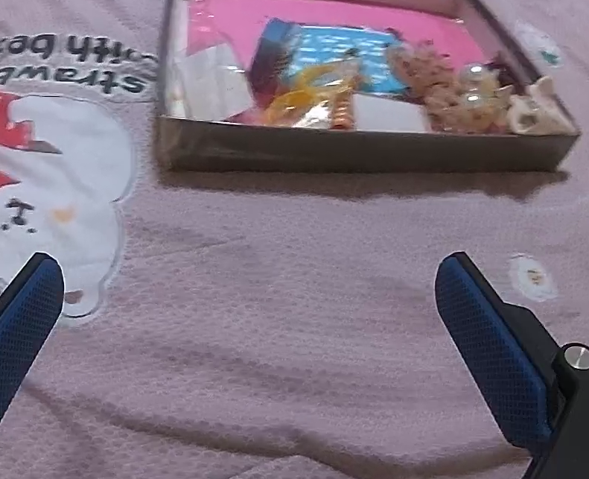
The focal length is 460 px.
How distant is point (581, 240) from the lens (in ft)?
0.905

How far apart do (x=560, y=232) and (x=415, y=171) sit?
115 mm

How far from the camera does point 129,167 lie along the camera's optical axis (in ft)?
0.772

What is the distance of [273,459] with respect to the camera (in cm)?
17.2

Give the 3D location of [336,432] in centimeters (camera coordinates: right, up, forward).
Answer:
(1.9, -8.1, 18.0)

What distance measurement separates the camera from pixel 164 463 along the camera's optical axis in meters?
0.161

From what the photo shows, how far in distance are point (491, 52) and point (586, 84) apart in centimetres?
12.4

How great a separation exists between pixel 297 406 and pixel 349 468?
0.035m

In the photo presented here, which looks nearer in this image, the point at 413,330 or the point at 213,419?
the point at 213,419

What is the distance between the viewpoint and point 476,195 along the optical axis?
11.23 inches

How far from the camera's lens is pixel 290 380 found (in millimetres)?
190

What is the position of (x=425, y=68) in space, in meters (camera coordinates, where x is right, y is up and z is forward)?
(0.095, 0.116, 0.300)

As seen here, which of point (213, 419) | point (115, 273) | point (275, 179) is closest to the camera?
point (213, 419)

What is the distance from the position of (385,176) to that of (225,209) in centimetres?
10.2

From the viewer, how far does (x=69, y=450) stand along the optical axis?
152 millimetres

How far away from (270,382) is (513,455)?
12.3 cm

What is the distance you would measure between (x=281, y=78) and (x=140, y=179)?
0.119 metres

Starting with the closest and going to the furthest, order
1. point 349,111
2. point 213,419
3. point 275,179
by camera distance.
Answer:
point 213,419 < point 275,179 < point 349,111

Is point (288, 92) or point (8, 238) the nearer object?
point (8, 238)

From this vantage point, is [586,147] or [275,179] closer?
[275,179]

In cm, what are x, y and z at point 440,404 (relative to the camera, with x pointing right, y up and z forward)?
(6.7, -7.9, 19.6)

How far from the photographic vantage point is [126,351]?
18.0 centimetres

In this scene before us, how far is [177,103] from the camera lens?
0.273 meters
